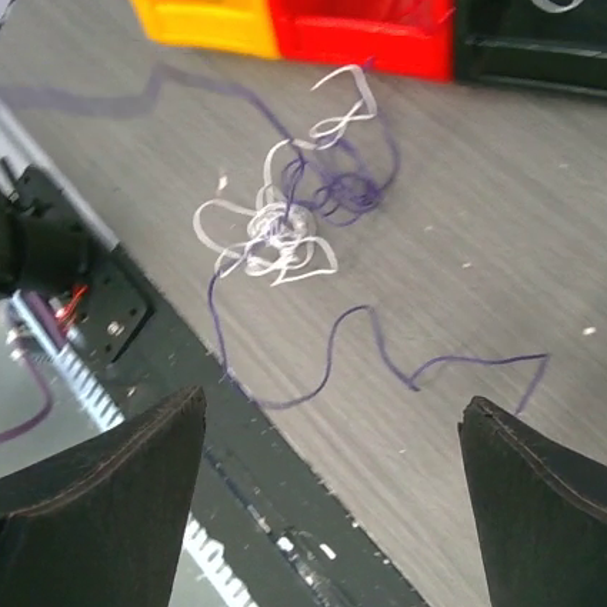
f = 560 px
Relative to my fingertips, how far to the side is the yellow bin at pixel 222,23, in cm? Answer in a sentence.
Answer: Seen from the wrist camera, the yellow bin at pixel 222,23 is offset from the fingertips by 7.8 centimeters left.
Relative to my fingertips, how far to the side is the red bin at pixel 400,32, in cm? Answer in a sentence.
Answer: Seen from the wrist camera, the red bin at pixel 400,32 is offset from the fingertips by 3.5 centimeters right.
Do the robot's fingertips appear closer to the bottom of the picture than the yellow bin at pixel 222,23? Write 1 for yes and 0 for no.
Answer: 1.
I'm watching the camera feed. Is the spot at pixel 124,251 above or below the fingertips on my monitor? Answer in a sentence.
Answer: In the picture, the spot at pixel 124,251 is above the fingertips.
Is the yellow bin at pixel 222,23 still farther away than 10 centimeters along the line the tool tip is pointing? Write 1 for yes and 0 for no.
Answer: 1
